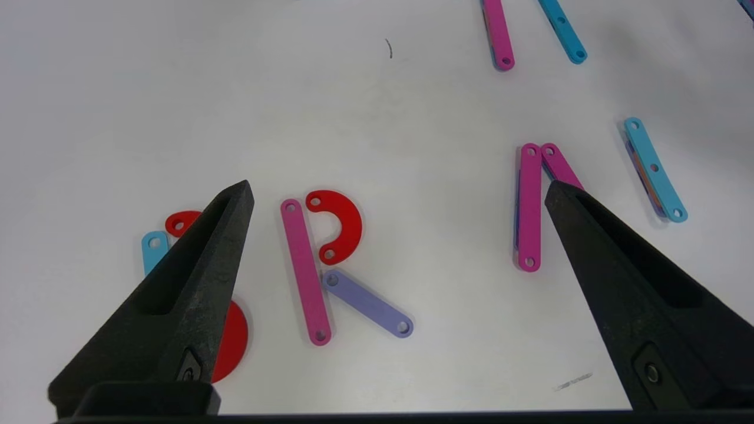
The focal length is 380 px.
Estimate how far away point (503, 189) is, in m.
0.374
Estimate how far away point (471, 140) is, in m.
0.389
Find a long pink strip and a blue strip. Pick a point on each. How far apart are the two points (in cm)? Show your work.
Long pink strip: pixel (554, 158), depth ≈ 38.0 cm
Blue strip: pixel (674, 209), depth ≈ 37.3 cm
Gap in the image plane ≈ 12.8 cm
Depth gap = 38.0 − 37.3 = 0.7 cm
Total distance = √(gap in the image plane² + depth gap²) = √(12.8² + 0.7²) = 12.8 cm
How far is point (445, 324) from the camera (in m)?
0.326
